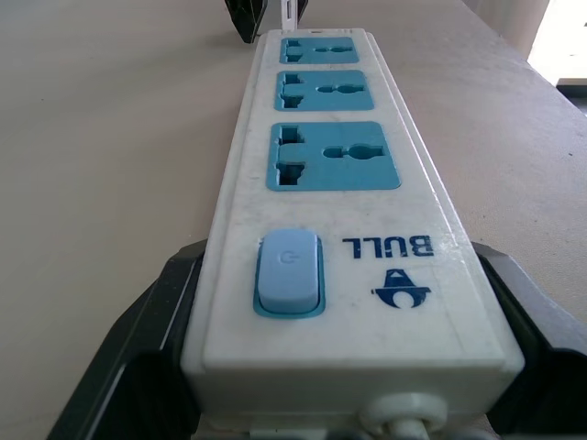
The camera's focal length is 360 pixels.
[request] Depth to point <338, 251>, please.
[reply] 7.1 cm.
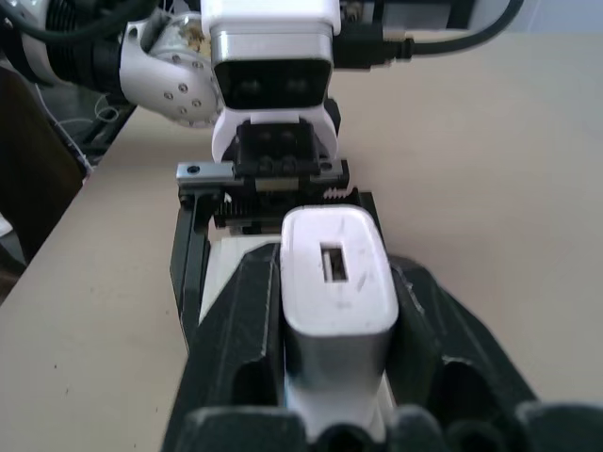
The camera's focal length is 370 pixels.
[request] Depth to point <267, 330>, please.
[reply] 6.1 cm.
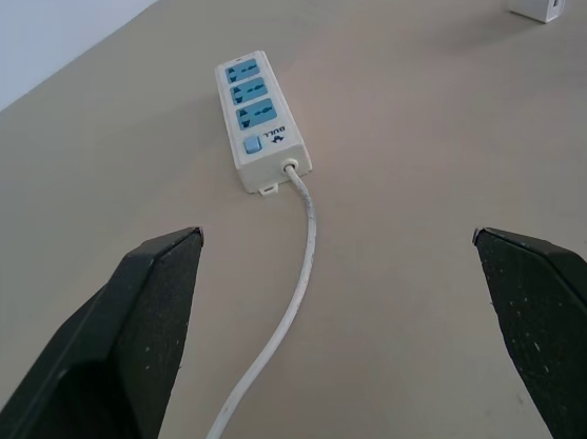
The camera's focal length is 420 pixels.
[request] Depth to point <377, 294>, please.
[reply] 24.9 cm.
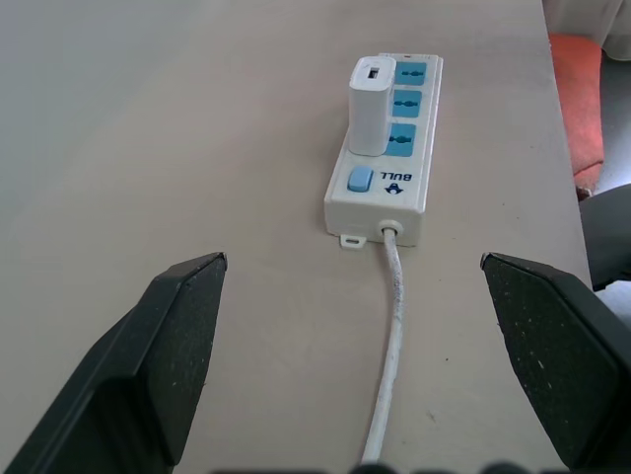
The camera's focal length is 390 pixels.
[request] Depth to point <570, 362>, please.
[reply] 6.6 cm.
